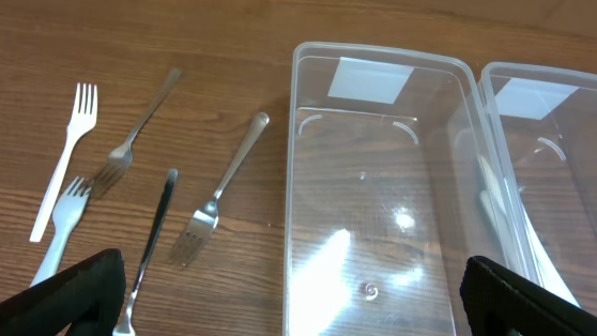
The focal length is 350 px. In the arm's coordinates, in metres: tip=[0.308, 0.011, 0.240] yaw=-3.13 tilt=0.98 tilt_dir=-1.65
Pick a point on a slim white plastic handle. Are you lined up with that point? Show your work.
Slim white plastic handle: pixel (45, 265)
Where the gripper would land, going straight down: (256, 318)
Gap right in the picture: about -0.190 m
Gap up in the picture: about 0.037 m
Picture right, in the arm's axes = (cos(yaw), sin(yaw)) = (cos(-3.13), sin(-3.13)) = (-1.000, -0.012)
Picture up, in the arm's axes = (-sin(yaw), cos(yaw)) = (0.012, -1.000)
Move = gap right * picture right + gap up * picture up = -0.190 * (-1.000, -0.012) + 0.037 * (0.012, -1.000) = (0.190, -0.035) m
Target = tip + move = (0.308, 0.011) + (0.190, -0.035) = (0.498, -0.024) m
Length of the move = sqrt(0.190^2 + (-0.035)^2) = 0.193 m
Lined up (within 0.02 m)? 0.193 >= 0.02, so no
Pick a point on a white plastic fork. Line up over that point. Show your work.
White plastic fork: pixel (83, 117)
Where the gripper would land, going straight down: (256, 318)
Gap right in the picture: about -0.203 m
Gap up in the picture: about 0.195 m
Picture right, in the arm's axes = (cos(yaw), sin(yaw)) = (cos(-3.13), sin(-3.13)) = (-1.000, -0.012)
Picture up, in the arm's axes = (-sin(yaw), cos(yaw)) = (0.012, -1.000)
Move = gap right * picture right + gap up * picture up = -0.203 * (-1.000, -0.012) + 0.195 * (0.012, -1.000) = (0.205, -0.193) m
Target = tip + move = (0.308, 0.011) + (0.205, -0.193) = (0.513, -0.182) m
Length of the move = sqrt(0.205^2 + (-0.193)^2) = 0.282 m
Already lined up (within 0.02 m)? 0.282 >= 0.02, so no
